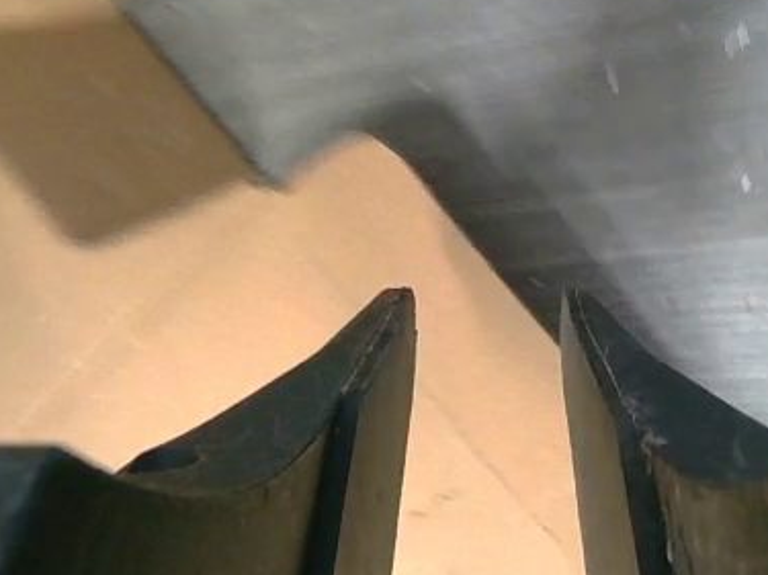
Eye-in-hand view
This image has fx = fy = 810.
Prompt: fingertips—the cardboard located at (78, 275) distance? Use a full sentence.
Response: The gap from the gripper tips to the cardboard located at (78, 275) is around 6.6 inches.

